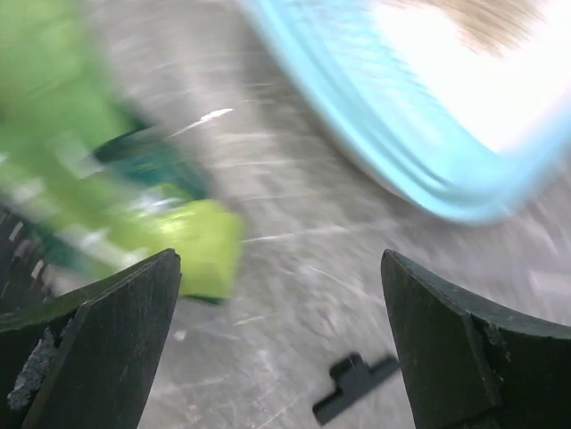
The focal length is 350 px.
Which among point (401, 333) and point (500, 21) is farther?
point (500, 21)

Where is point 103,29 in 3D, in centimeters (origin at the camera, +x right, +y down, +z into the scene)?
(-18.3, -17.8, 33.7)

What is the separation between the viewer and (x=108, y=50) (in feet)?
1.104

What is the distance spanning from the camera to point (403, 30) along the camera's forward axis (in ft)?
1.287

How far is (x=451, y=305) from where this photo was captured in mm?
86

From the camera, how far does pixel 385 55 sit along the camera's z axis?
0.280 meters

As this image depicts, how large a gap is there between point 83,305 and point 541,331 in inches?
3.93

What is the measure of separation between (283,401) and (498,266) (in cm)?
27.8

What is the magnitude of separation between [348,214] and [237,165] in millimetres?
124

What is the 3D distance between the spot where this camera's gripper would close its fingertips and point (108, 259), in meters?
0.082

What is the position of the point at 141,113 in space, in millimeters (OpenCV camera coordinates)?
(-146, -96, 338)

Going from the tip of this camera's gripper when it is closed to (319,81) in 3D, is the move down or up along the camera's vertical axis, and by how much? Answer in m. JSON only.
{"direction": "up", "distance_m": 0.120}

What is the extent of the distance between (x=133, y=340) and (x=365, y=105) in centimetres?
22.9

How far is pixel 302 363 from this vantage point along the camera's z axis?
1.135 ft

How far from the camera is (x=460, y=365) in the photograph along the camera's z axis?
0.078 metres

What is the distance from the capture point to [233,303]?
1.111 ft

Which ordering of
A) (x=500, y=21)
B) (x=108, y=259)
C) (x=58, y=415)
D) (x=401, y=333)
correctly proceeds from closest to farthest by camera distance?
1. (x=58, y=415)
2. (x=401, y=333)
3. (x=108, y=259)
4. (x=500, y=21)

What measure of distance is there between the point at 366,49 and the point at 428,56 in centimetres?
16.2

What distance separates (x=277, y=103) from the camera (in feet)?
1.191

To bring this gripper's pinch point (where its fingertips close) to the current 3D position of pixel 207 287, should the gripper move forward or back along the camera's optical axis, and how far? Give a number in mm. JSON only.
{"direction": "forward", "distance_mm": 25}

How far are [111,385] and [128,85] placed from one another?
317 millimetres

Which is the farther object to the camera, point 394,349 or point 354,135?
point 394,349

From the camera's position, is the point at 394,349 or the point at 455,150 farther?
the point at 394,349

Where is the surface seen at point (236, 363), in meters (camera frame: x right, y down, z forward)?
(-0.053, 0.144, 0.334)

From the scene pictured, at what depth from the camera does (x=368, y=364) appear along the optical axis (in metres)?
0.359

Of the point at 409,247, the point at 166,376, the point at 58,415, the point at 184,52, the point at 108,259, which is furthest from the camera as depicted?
the point at 409,247

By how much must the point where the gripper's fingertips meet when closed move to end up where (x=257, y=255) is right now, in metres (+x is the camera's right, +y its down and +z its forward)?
(-0.029, 0.023, 0.197)
